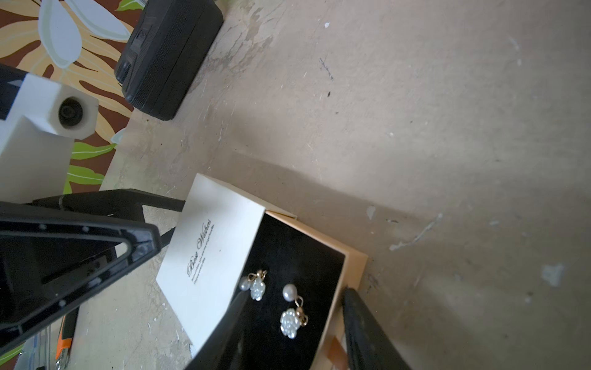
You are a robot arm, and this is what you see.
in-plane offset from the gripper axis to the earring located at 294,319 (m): 0.001 to the left, 0.012 down
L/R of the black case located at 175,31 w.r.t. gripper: left
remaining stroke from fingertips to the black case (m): 0.287
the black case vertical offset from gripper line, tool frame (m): 0.137 up
